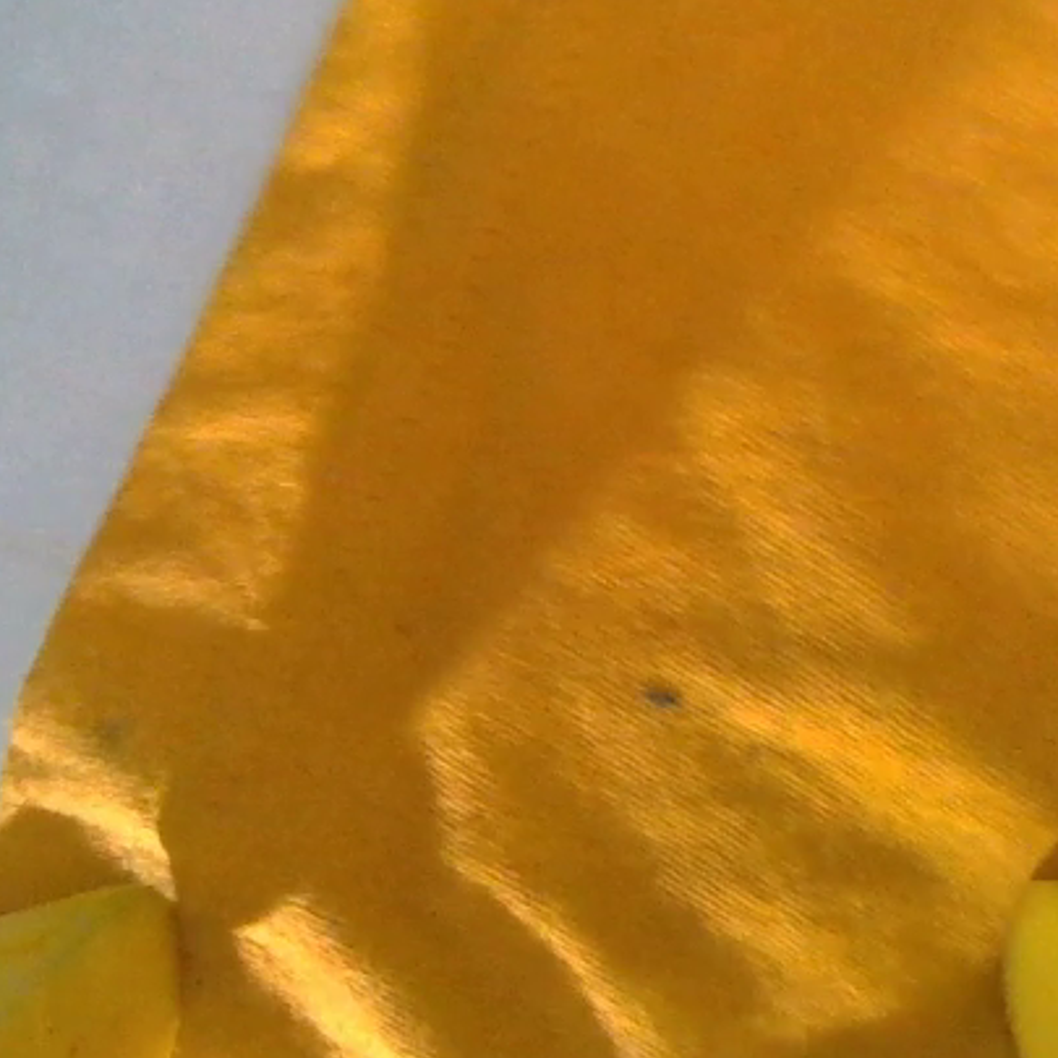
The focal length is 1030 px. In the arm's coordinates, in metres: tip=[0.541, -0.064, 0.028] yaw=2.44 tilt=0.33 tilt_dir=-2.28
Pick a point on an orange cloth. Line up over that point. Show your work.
Orange cloth: pixel (771, 466)
Where the gripper would land: (590, 937)
Offset right in the image ≈ 0.017 m
Offset up in the image ≈ 0.042 m
Image right, in the arm's axes = (cos(yaw), sin(yaw)) = (cos(2.44), sin(2.44)) = (-0.764, 0.645)
Image up, in the arm's axes = (-sin(yaw), cos(yaw)) = (-0.645, -0.764)
Move = offset right * image right + offset up * image up = 0.017 * (-0.764, 0.645) + 0.042 * (-0.645, -0.764) = (-0.040, -0.021) m
Target = tip + move = (0.541, -0.064) + (-0.040, -0.021) = (0.501, -0.085) m
Distance to move = sqrt((-0.040)^2 + (-0.021)^2) = 0.045 m
Lined up before the move (within 0.02 m)? 0.045 >= 0.02, so no
